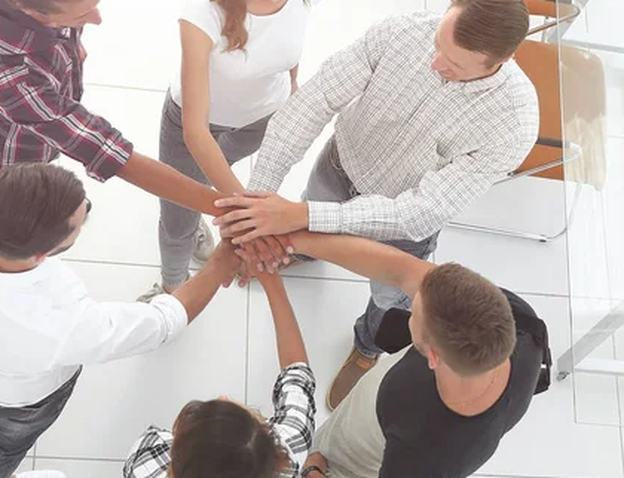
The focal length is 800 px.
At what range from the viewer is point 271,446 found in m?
1.48

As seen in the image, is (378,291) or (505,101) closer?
(505,101)

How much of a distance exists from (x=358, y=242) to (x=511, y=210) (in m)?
1.39

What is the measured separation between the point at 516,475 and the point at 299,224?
1.36 m

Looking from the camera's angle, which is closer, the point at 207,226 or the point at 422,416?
the point at 422,416

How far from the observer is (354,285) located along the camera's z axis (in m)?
3.01

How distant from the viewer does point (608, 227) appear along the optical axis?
259 cm

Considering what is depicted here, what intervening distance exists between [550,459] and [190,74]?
188cm

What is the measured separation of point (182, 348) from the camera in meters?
2.77

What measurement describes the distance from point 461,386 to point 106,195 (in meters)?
1.77

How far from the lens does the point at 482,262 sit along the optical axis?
3.15m

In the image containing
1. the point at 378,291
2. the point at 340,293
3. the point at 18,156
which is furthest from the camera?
the point at 340,293

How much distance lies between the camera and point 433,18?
6.54 feet

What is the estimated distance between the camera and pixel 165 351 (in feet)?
9.03

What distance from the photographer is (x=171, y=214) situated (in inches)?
96.9

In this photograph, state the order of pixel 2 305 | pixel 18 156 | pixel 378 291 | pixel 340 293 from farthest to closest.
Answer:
pixel 340 293, pixel 378 291, pixel 18 156, pixel 2 305

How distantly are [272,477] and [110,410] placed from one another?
4.12 feet

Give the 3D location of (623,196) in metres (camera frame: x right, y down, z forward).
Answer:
(1.00, -0.14, 2.63)

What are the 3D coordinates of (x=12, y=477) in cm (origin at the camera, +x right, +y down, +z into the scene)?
(-90, 72, 236)

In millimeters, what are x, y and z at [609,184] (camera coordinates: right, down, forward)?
(973, -178, 2669)

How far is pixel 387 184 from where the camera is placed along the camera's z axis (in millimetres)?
2199

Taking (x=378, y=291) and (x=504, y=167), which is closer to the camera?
(x=504, y=167)

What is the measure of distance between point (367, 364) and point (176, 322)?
3.58 feet
